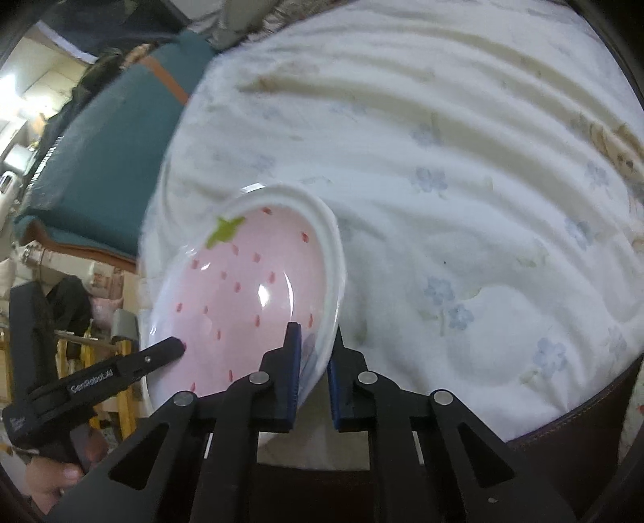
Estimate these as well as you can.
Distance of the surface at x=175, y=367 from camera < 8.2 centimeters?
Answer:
No.
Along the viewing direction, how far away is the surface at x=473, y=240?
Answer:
Maybe 11.2 centimeters.
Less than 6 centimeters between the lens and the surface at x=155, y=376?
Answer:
No.
